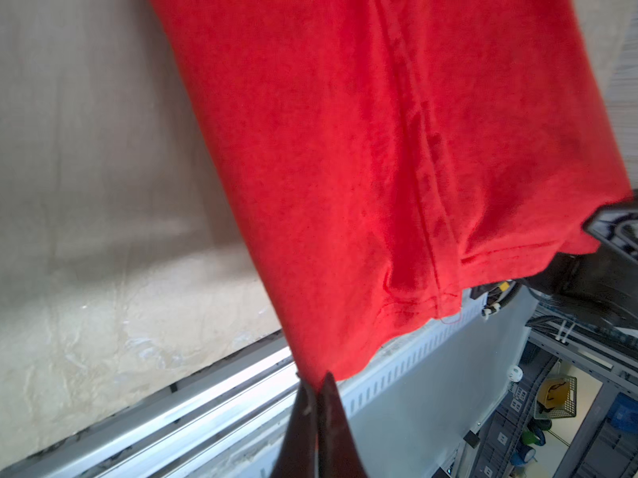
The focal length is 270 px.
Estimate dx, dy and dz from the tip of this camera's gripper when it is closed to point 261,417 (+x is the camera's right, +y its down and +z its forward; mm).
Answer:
(-41, 77, 108)

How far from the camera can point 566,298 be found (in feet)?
1.020

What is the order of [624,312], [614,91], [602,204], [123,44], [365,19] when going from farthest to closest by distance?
[614,91] → [624,312] → [602,204] → [365,19] → [123,44]

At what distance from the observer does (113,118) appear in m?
0.099

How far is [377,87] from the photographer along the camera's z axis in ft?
0.401

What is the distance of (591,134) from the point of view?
139 mm

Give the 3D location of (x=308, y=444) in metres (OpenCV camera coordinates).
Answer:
(-0.002, 0.045, 0.064)

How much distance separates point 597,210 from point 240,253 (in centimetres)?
19.2

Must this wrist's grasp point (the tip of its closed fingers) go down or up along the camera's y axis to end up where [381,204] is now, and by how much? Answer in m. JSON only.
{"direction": "up", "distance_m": 0.064}

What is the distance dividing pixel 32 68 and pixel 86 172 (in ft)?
0.107

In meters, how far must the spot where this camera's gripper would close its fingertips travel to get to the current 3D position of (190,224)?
0.087

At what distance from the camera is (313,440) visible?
0.217 ft

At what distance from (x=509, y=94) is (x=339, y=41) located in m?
0.095

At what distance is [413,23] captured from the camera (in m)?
0.122

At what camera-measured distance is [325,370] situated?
90 mm

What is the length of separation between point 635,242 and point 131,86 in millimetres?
253

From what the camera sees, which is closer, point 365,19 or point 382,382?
point 365,19

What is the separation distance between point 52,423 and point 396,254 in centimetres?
17.5

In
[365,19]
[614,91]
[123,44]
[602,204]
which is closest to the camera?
[123,44]

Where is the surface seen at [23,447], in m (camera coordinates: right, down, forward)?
(-0.130, 0.086, 0.119)

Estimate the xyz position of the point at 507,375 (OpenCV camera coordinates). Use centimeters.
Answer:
(47.6, 32.1, 69.3)

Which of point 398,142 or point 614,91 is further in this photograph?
point 614,91

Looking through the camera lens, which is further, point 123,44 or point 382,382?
point 382,382

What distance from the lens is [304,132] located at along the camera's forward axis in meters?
0.105

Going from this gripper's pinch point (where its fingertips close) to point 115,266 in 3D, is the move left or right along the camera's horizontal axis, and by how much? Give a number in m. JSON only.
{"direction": "left", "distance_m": 0.086}

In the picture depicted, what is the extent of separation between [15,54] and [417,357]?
1.253 ft

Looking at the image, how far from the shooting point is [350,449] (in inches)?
2.52
